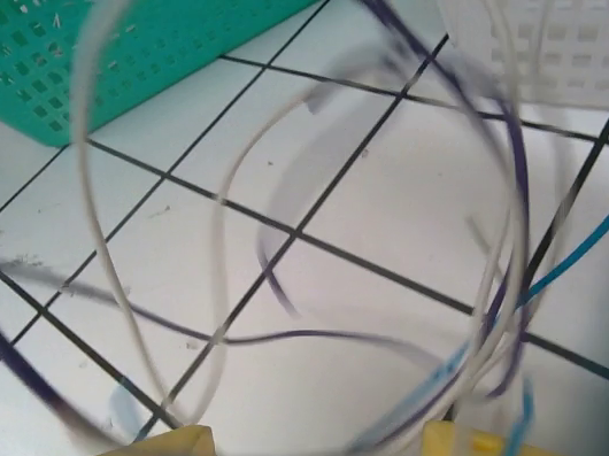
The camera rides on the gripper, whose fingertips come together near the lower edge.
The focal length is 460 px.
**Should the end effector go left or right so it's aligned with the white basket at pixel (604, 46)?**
right

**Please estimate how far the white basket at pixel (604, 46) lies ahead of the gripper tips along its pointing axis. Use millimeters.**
120 mm along the approach axis.

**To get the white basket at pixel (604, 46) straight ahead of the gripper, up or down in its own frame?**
You'd move up.

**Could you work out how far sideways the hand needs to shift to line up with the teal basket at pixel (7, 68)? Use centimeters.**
Estimate: 16.7 cm left.

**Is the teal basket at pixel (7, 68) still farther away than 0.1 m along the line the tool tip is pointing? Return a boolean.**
true

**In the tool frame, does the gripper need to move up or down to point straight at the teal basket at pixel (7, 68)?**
It's up in the gripper's frame.

